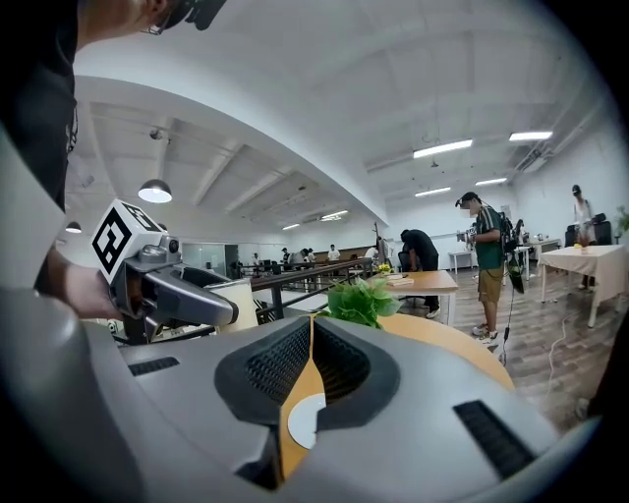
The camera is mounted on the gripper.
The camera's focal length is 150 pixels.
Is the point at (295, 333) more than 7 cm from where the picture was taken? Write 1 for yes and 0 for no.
1
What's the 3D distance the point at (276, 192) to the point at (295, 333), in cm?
498.6 cm
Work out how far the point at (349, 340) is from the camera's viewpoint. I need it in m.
0.071 m
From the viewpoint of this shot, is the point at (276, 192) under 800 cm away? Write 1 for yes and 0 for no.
1
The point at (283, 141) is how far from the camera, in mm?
1284 mm
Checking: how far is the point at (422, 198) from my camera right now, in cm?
472.0 cm
